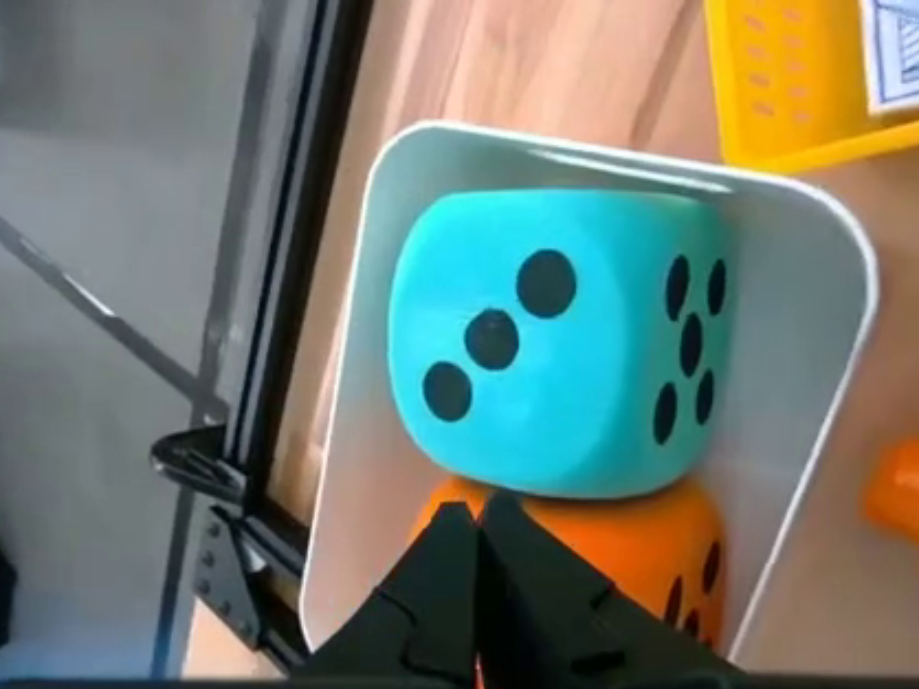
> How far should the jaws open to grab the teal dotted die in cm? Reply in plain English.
That'd be about 9.5 centimeters.
